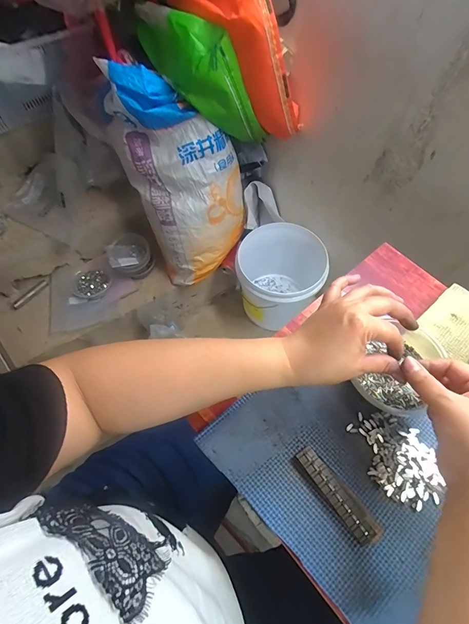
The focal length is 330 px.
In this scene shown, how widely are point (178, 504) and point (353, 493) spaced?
270mm

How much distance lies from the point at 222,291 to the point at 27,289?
670 mm

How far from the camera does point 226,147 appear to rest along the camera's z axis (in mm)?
863

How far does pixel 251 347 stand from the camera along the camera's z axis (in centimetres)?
31.8

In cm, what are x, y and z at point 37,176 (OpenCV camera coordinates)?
(-64.8, -44.7, 108.3)

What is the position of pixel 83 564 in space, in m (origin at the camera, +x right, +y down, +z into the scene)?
(-0.091, 0.152, 0.198)

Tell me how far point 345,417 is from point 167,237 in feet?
2.406

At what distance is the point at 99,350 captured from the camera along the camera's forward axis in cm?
31.8

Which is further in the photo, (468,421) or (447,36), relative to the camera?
(447,36)

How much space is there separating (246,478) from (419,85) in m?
0.671

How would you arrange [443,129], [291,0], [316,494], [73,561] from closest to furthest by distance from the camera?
[73,561] < [316,494] < [443,129] < [291,0]

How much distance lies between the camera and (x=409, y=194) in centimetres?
67.2

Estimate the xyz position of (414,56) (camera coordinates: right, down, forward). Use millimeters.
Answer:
(297, -422, 542)

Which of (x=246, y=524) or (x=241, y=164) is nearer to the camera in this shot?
(x=246, y=524)

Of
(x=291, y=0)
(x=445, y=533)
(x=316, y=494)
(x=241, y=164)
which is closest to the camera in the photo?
(x=445, y=533)

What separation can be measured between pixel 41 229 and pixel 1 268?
0.556 ft

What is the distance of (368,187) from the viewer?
75.2 centimetres

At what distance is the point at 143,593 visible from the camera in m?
0.213

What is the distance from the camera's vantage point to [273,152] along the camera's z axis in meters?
1.041

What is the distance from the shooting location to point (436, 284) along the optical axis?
490 mm

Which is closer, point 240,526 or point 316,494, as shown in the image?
point 316,494

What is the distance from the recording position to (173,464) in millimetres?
495

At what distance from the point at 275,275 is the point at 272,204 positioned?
0.861 feet
